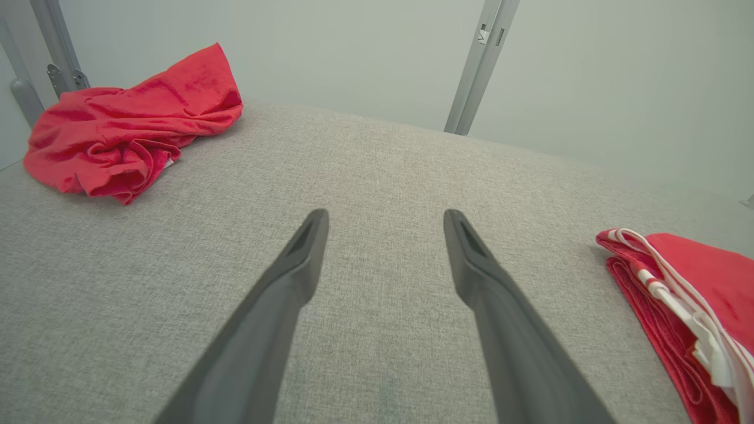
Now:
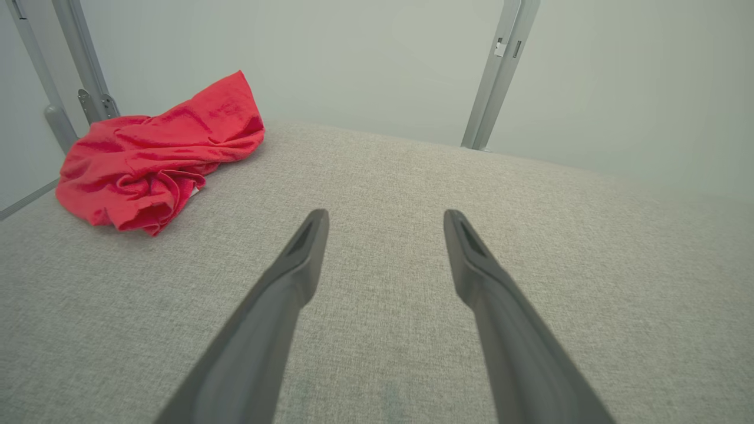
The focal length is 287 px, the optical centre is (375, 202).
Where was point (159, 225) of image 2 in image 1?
[131, 193]
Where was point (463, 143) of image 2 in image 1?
[446, 127]
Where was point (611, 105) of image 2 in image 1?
[588, 96]
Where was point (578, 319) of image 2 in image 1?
[542, 287]
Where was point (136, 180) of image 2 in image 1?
[108, 149]
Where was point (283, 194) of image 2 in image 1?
[260, 167]
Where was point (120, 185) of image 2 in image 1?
[91, 153]
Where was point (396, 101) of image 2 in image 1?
[380, 86]
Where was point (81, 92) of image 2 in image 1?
[51, 67]
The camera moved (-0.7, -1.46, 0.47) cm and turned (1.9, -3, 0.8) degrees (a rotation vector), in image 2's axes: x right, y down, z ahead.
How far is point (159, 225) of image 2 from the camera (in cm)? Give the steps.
In image 1: (131, 193)
Lens distortion: small
Without the rotation = (131, 193) rotated by (-1.9, 3, -0.8) degrees = (156, 206)
Parallax in y = 206 − 225 = -19 px
Pixels from centre = 206 − 202 = 4 px
Depth = (focal length × move down − pixels from centre × move ahead) ÷ parallax = (287 × (-1.46) − 4 × 0.47) ÷ (-19) = (-419.02 − 1.88) ÷ (-19) = -420.9 ÷ (-19) = 22.2 cm
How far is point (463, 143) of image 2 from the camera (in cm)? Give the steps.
In image 1: (446, 127)
Lens distortion: small
Without the rotation = (446, 127) rotated by (-1.9, 3, -0.8) degrees = (461, 135)
Parallax in y = 135 − 143 = -8 px, too small to triangulate
Estimated depth ≈ 75.9 cm
